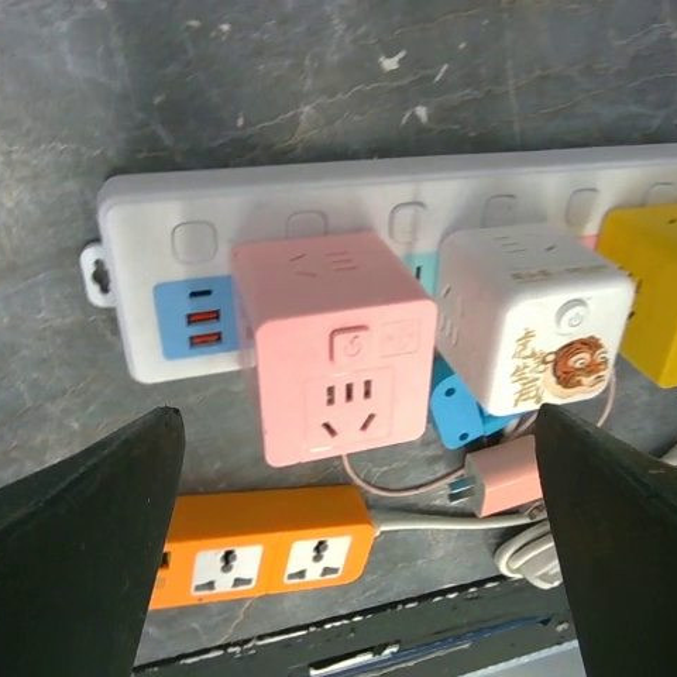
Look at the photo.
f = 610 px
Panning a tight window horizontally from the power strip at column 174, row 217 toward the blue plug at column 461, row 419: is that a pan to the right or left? Right
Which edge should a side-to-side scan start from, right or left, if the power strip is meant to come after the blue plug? Right
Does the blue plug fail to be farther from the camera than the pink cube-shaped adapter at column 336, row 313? No
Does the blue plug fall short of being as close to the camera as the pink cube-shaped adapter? Yes
